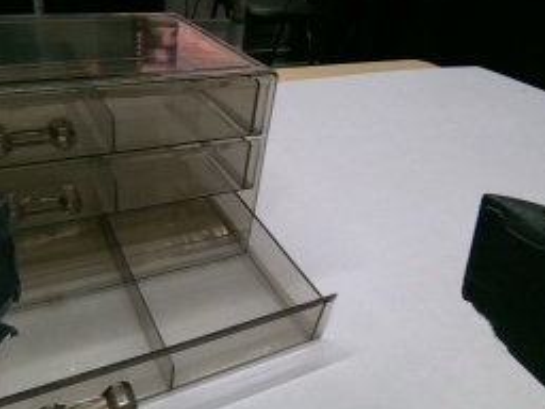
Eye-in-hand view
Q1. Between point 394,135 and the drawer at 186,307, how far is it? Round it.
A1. 12 in

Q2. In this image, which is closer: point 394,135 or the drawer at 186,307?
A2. the drawer at 186,307

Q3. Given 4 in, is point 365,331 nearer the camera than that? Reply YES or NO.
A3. NO

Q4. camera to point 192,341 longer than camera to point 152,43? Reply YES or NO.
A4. NO

